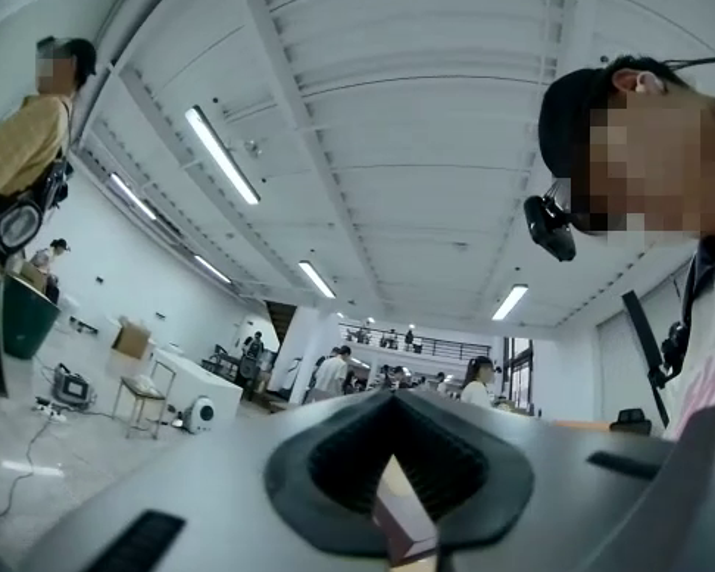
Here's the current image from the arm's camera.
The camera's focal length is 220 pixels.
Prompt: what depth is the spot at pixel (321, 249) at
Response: 3.24 metres

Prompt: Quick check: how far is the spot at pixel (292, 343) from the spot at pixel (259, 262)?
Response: 1.79 metres

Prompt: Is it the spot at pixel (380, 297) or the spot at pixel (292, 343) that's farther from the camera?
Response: the spot at pixel (292, 343)

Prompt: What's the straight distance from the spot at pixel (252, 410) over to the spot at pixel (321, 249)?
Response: 3.10 metres

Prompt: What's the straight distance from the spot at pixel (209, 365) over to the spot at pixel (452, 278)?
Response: 5.19 metres

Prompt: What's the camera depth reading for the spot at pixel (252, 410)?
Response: 3.54 metres

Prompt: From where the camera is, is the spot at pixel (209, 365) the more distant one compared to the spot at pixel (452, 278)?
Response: yes

